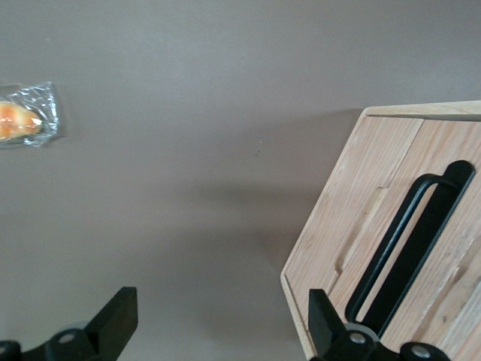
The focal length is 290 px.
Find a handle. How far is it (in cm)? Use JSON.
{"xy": [453, 182], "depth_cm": 25.6}
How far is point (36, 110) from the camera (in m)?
0.434
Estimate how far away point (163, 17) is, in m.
0.428
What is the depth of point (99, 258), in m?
0.512
